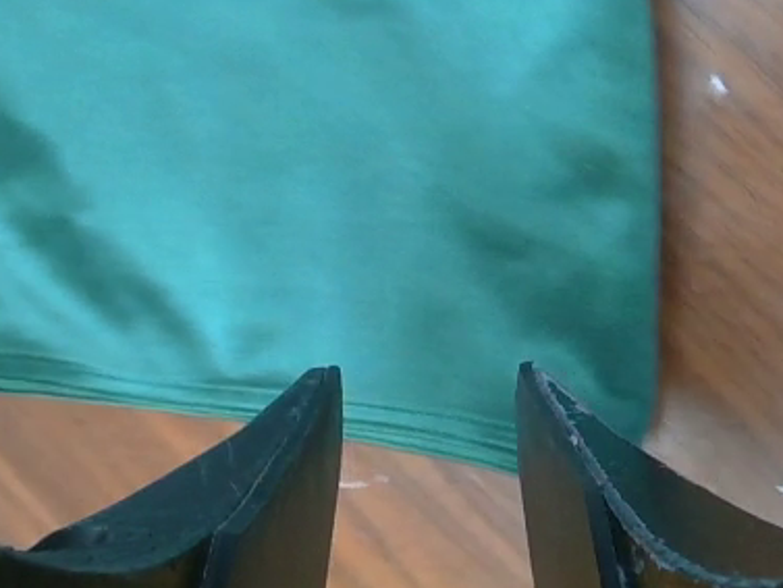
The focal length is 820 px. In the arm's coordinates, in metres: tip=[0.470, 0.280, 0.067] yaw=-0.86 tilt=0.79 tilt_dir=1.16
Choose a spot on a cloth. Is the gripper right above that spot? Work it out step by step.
Cloth: pixel (262, 65)
Where the gripper would land: (508, 328)
Offset right in the picture ≈ -0.064 m
Offset up in the picture ≈ 0.062 m
Picture right, in the arm's axes = (cos(yaw), sin(yaw)) = (cos(-0.86), sin(-0.86)) = (0.652, -0.758)
Picture up, in the arm's axes = (-sin(yaw), cos(yaw)) = (0.758, 0.652)
Move = offset right × picture right + offset up × picture up = -0.064 × (0.652, -0.758) + 0.062 × (0.758, 0.652) = (0.005, 0.089) m
Goal = tip + move = (0.470, 0.280) + (0.005, 0.089) = (0.475, 0.369) m
Distance to move = √(0.005² + 0.089²) = 0.089 m
Lined up (within 0.02 m)? 0.089 ≥ 0.02, so no
